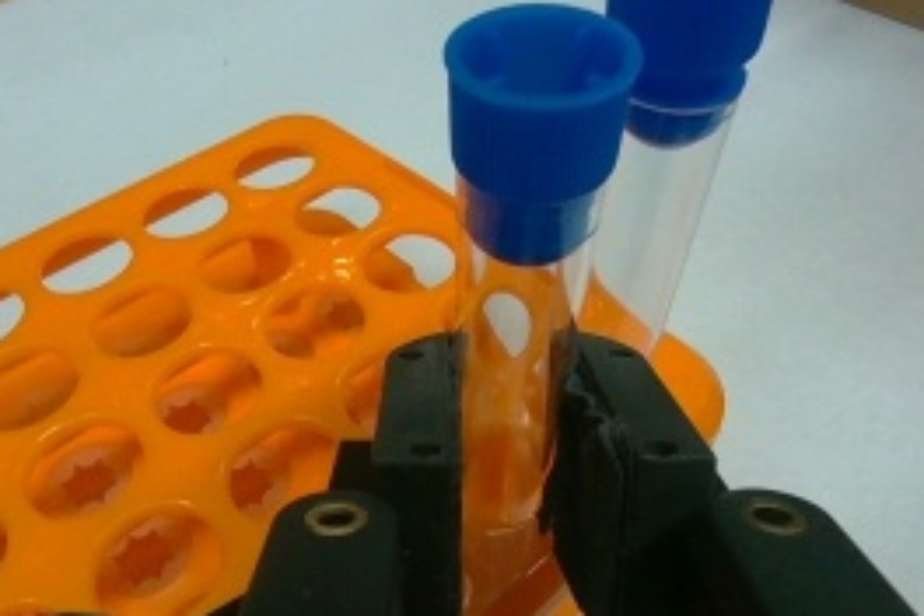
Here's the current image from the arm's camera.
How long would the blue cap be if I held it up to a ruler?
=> Approx. 0.8 in
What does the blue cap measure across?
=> Approx. 0.5 in
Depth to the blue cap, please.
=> Approx. 2.3 in
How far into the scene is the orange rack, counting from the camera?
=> Approx. 4.8 in
